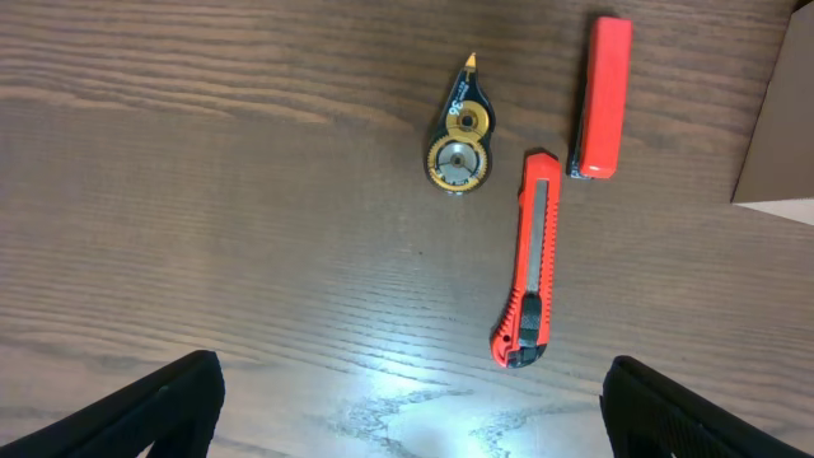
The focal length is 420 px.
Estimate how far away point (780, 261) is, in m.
0.279
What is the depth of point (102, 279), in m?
0.318
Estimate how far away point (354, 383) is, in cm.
30.3
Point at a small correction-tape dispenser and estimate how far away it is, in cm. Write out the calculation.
Position in the image: (461, 134)
Opposite edges: (440, 115), (490, 132)
Apparent span = sqrt((490 - 440)**2 + (132 - 115)**2) = 53 px
Physical span ~ 3.7 cm
Distance from the camera = focal length * physical span / apparent span = 420 * 3.7 / 53 = 29.3 cm
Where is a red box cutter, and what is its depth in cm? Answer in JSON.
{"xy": [532, 261], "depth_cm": 28.3}
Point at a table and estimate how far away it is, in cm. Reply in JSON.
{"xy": [413, 395], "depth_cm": 30.0}
